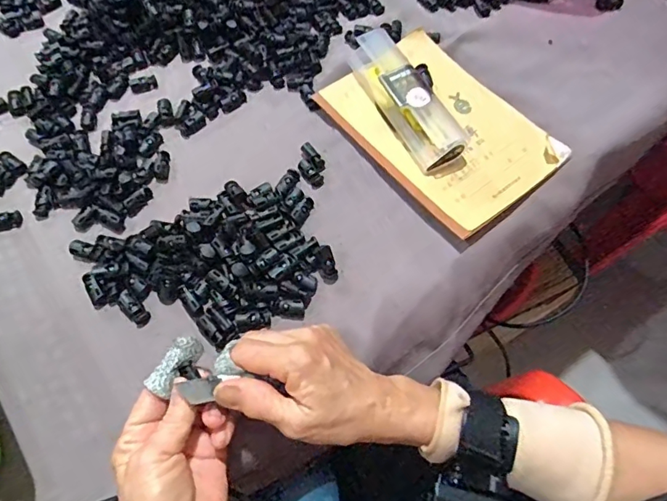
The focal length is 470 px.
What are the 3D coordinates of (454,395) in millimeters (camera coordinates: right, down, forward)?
(81, 98, 318)

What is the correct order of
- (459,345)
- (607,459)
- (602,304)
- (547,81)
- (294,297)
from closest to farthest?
(607,459) → (294,297) → (459,345) → (547,81) → (602,304)

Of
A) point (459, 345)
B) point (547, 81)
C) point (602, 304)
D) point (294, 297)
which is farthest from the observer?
point (602, 304)

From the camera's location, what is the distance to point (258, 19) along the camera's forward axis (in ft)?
1.65

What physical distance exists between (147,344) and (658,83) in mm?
542

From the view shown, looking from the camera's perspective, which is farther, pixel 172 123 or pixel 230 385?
pixel 172 123

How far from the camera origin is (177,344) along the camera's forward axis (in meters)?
0.32

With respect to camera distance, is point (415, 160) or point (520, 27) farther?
point (520, 27)

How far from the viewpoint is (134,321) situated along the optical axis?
0.38 metres

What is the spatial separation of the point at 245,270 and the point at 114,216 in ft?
0.43

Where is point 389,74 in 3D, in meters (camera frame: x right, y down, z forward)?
(0.052, -0.164, 0.437)

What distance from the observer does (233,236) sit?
0.40m

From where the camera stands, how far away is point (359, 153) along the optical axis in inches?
17.80

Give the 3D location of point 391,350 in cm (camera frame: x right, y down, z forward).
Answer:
(4.8, 8.2, 38.9)

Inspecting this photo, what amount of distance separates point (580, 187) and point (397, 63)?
20.8cm

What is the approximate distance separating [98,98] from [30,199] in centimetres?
12.6

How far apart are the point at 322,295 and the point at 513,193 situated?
19.3 centimetres

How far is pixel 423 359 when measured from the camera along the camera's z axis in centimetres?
41.2

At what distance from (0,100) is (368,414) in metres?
0.47

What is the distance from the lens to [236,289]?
378 millimetres

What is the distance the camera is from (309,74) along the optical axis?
491 mm

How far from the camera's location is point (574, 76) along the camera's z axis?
490 mm
